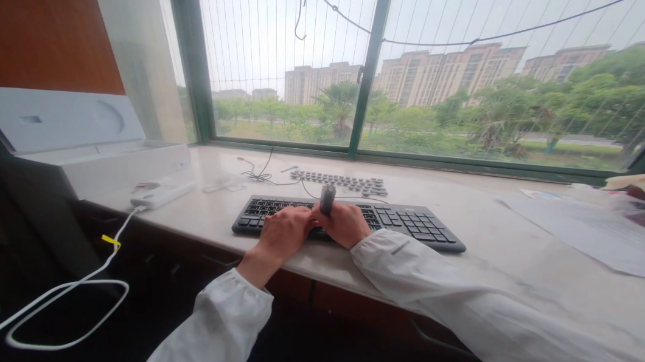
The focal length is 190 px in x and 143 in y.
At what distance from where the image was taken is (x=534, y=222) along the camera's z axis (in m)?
0.529

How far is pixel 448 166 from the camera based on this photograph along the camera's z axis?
926 mm

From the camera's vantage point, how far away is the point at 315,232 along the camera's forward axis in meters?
0.388

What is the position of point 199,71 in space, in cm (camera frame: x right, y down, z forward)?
(-66.9, -78.7, 85.7)

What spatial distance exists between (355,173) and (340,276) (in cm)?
51.3

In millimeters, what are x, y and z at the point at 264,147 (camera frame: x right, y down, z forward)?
(-309, -233, 947)

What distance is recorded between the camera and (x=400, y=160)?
0.930 metres

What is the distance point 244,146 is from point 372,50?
2.605 feet

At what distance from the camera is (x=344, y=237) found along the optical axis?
0.333m

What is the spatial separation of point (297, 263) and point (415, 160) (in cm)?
82.6

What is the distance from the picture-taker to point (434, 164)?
92.3 centimetres

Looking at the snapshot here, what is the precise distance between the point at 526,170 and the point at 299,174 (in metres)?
0.911

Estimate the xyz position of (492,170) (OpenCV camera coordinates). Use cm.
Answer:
(68.8, -6.6, 89.7)

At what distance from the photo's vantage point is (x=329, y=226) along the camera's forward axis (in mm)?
340

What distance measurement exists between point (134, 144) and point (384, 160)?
1085mm

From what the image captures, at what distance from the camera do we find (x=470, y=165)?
35.49 inches

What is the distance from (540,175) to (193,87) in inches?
67.51

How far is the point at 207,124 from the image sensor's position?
3.502 feet
